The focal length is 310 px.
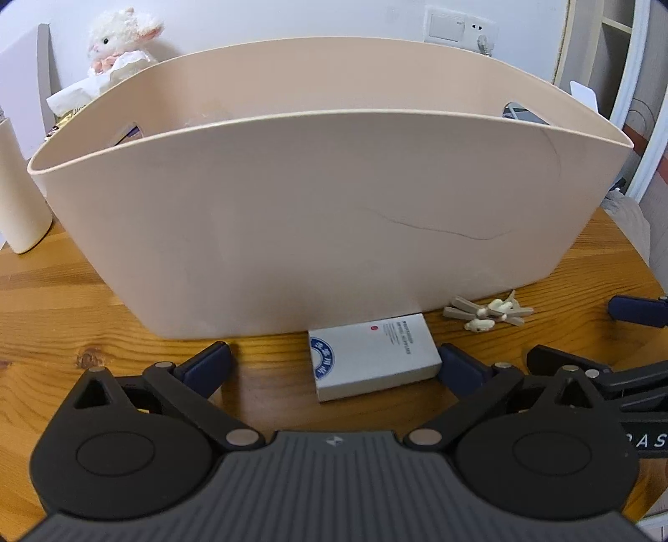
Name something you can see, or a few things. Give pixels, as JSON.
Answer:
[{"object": "worktop", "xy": [62, 317]}]

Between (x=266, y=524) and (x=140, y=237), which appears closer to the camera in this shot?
(x=266, y=524)

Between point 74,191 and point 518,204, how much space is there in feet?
0.50

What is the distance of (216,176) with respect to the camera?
73 millimetres

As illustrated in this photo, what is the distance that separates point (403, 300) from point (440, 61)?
227 mm

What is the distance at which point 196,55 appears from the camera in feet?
0.60

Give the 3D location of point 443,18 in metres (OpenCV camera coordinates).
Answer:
(0.219, -0.510, 0.438)

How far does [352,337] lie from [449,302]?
55mm

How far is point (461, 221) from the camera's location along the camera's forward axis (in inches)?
4.11

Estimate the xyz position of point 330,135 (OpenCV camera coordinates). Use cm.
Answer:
(-0.1, -3.3, 7.0)

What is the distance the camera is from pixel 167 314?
0.12m

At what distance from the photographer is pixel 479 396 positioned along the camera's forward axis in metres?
0.07

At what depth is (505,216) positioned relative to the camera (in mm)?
107

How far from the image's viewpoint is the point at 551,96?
0.513 feet

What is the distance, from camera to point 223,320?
134 mm

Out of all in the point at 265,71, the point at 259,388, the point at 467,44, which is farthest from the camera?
the point at 467,44

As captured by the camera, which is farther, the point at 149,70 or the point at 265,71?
the point at 265,71

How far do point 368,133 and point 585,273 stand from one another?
0.759 ft
